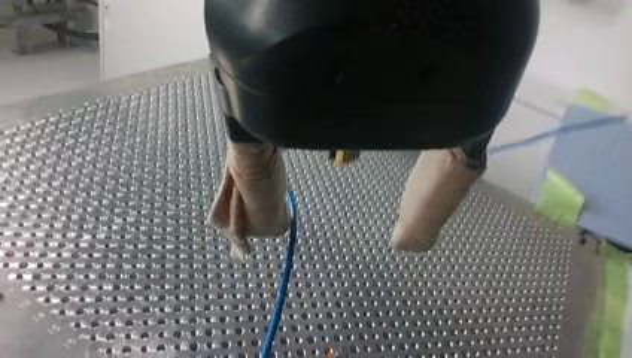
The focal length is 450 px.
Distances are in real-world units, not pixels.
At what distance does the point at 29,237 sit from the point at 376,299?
374mm

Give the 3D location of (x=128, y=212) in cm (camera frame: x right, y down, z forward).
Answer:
(-22.4, 2.3, 53.0)

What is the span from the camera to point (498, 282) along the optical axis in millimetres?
605

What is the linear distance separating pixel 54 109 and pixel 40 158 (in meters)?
0.12

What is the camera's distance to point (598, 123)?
3.555ft

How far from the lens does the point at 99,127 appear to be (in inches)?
25.34

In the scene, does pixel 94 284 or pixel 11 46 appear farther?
pixel 11 46

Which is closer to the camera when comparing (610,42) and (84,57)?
(610,42)

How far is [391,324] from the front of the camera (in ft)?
1.65

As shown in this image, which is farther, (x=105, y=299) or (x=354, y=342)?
(x=354, y=342)

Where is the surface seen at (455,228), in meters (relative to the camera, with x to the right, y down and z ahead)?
(0.202, 0.054, 0.681)

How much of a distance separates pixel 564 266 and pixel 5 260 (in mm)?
710

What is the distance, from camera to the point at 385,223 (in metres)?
0.65

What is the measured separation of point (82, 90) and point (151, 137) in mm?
155

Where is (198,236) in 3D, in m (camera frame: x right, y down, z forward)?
(-0.142, 0.050, 0.529)

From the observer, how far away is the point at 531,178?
1188 millimetres

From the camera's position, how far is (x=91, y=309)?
41.8 cm

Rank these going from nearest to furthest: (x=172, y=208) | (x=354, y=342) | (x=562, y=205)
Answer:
1. (x=354, y=342)
2. (x=172, y=208)
3. (x=562, y=205)

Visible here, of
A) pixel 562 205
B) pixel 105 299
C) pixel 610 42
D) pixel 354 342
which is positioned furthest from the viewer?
pixel 610 42

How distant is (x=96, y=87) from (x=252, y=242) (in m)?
0.40

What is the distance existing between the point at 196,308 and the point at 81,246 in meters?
0.14

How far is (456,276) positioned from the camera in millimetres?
594

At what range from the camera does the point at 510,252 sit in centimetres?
66.9
